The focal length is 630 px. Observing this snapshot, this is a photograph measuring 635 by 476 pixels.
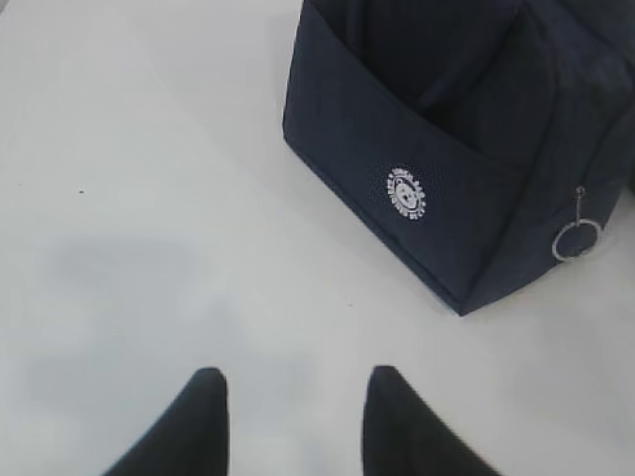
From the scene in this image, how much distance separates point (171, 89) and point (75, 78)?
8.6 centimetres

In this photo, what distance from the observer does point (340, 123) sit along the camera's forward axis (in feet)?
1.40

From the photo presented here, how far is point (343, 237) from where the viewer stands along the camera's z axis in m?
0.45

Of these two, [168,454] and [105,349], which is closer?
[168,454]

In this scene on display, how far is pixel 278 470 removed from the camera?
34.3cm

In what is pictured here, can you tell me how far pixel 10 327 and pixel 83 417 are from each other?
0.08 metres

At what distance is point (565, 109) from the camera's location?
11.75 inches

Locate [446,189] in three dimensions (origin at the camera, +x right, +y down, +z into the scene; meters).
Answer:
(0.073, -0.027, 0.366)

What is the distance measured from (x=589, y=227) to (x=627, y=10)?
11.7 cm

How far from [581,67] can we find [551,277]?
0.583ft

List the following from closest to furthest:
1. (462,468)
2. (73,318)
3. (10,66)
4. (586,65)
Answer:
(462,468), (586,65), (73,318), (10,66)

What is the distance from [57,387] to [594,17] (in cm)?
34.5

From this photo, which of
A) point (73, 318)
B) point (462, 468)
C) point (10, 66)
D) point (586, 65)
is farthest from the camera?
point (10, 66)

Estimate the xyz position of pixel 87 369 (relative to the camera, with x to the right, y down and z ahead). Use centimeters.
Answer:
(-13.7, 7.8, 37.2)

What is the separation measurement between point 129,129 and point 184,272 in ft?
0.50

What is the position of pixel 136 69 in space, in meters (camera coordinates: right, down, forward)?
(-0.160, -0.149, 0.558)

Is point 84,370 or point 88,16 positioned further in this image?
point 88,16

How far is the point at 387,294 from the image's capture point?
42.1cm

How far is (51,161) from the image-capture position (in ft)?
1.58

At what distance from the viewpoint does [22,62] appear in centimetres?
55.7

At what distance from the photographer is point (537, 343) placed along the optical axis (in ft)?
1.32

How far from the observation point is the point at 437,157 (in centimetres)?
35.9
